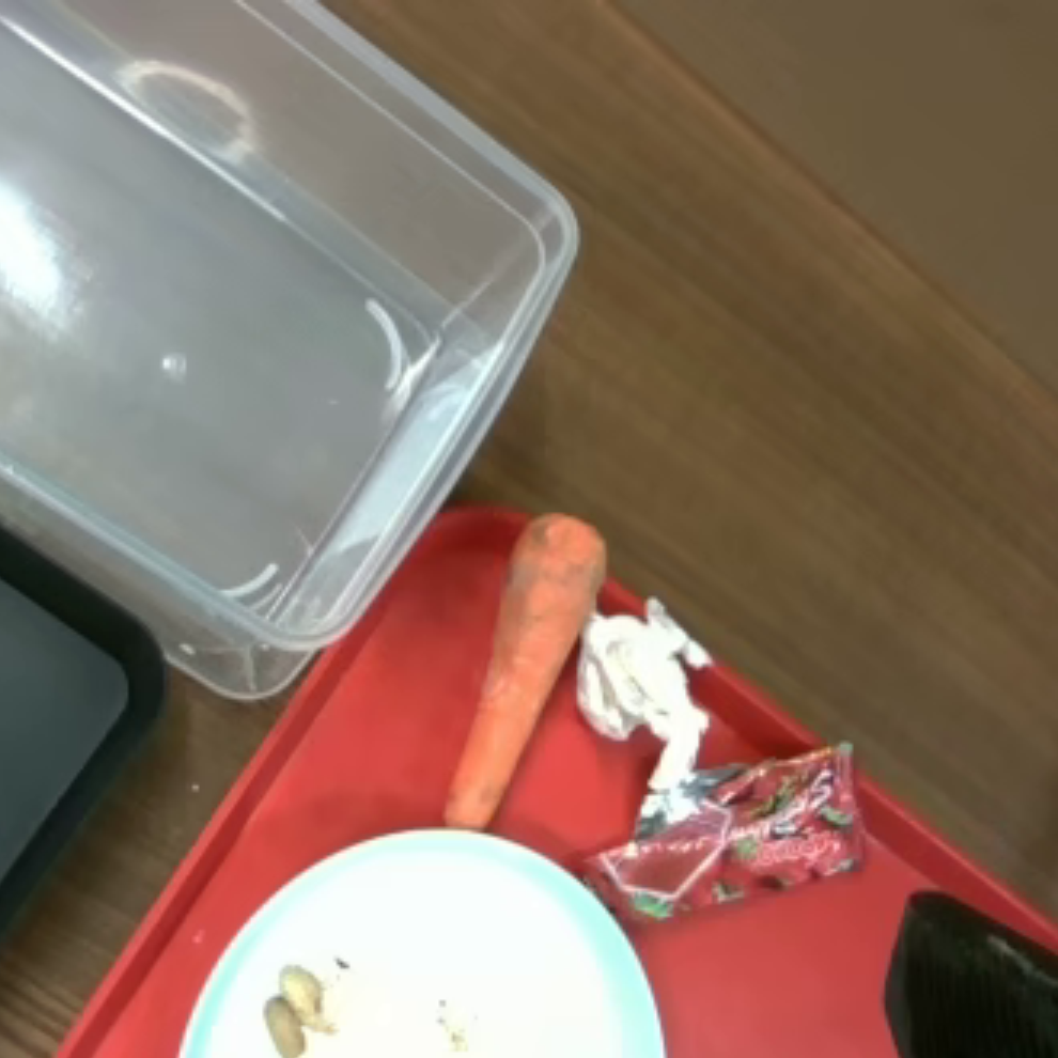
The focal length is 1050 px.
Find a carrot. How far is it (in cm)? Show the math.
Location: (559, 556)
Edges: (489, 822), (570, 519)
Size in the image = √((570 - 489)² + (822 - 519)²) = 314 px
Physical size ≈ 11.9 cm
Distance = focal length × physical size / size in the image = 1050 × 11.9 / 314 = 39.8 cm
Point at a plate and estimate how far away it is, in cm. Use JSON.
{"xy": [437, 918], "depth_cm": 38.6}
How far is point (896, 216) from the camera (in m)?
0.52
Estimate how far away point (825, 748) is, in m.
0.44
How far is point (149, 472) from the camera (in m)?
0.39
